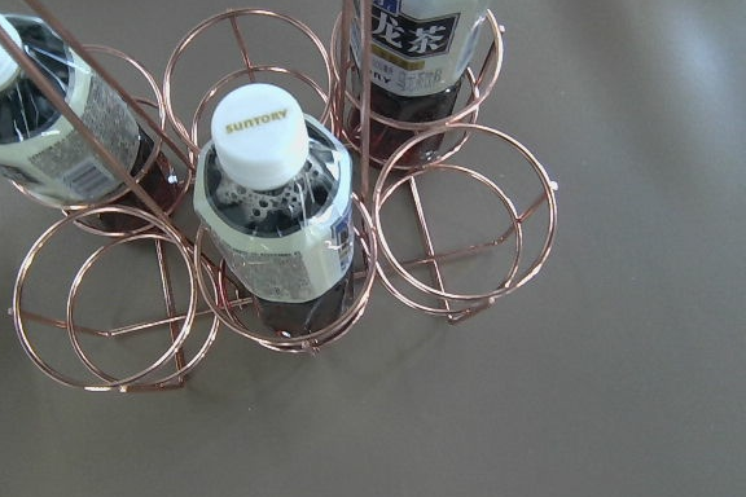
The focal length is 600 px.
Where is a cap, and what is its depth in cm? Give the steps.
Location: (258, 123)
Edge pixels: (247, 84), (273, 187)
Apparent span = sqrt((273 - 247)^2 + (187 - 84)^2) = 106 px
Real span: about 3.5 cm
Distance = focal length * real span / apparent span = 600 * 3.5 / 106 = 19.8 cm
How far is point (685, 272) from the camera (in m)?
0.40
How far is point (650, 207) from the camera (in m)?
0.41
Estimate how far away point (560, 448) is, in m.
0.38
